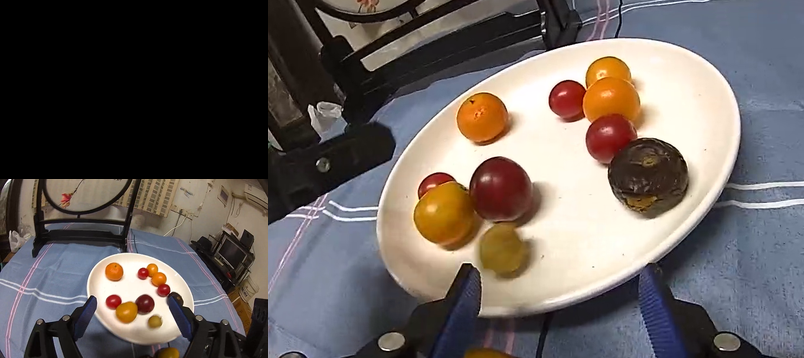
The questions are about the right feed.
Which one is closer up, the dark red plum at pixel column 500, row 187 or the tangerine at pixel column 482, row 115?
the dark red plum
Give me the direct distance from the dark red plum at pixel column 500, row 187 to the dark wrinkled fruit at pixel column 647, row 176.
8.3 cm
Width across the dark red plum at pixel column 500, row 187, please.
3.7 cm
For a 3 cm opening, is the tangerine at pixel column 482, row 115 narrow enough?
nope
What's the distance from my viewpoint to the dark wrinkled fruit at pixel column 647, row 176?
18.3 cm
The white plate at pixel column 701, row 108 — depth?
22.1 cm
